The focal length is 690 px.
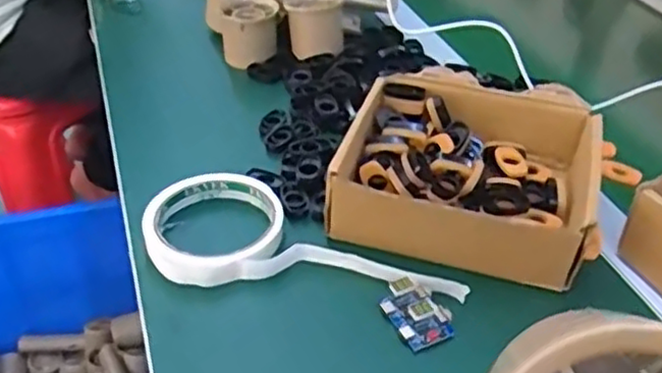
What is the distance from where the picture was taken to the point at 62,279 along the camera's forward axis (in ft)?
3.731

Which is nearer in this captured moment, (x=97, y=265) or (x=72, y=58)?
(x=72, y=58)

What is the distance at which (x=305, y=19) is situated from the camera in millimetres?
656

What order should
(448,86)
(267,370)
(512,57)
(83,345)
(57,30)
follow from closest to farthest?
(267,370) < (448,86) < (512,57) < (57,30) < (83,345)

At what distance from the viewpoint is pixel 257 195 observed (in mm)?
493

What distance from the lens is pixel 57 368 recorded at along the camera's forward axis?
1.094 meters

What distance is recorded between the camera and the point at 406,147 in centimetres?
50.3

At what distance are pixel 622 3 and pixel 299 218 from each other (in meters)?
1.192

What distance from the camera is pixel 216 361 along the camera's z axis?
45.1 centimetres

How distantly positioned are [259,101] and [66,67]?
48.9 cm

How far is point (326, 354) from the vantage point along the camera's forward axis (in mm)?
472

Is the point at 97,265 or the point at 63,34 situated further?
the point at 97,265

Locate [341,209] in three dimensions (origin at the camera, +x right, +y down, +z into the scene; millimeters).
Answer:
(7, 15, 460)

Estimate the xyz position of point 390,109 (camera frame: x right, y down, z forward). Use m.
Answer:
(0.046, -0.059, 0.529)

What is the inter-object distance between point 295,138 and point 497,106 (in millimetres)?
157

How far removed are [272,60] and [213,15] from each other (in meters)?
0.073

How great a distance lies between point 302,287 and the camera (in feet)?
1.491

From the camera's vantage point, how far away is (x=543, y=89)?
0.514 metres

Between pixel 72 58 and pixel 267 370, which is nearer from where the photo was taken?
pixel 267 370

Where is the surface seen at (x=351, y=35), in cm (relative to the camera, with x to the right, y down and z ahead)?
(2.1, -15.1, 68.8)

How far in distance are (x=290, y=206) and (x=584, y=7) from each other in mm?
1207

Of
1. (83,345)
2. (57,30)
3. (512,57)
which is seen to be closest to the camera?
(512,57)

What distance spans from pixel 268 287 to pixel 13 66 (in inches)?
28.94
